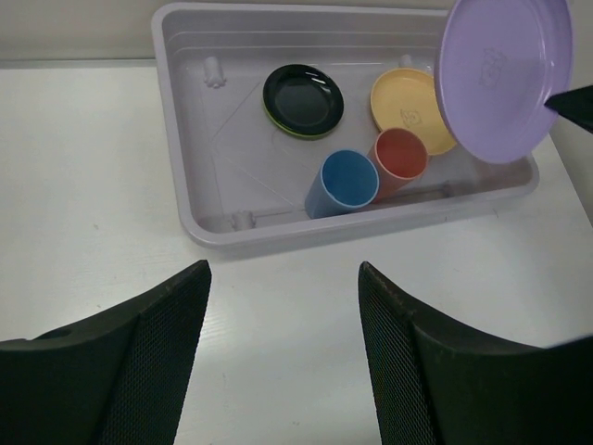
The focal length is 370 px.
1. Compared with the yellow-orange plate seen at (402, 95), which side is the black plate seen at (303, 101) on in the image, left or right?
Left
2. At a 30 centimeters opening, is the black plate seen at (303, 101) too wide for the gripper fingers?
No
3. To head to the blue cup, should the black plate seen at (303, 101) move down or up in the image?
Down
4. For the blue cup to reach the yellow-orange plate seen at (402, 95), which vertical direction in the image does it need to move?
Up
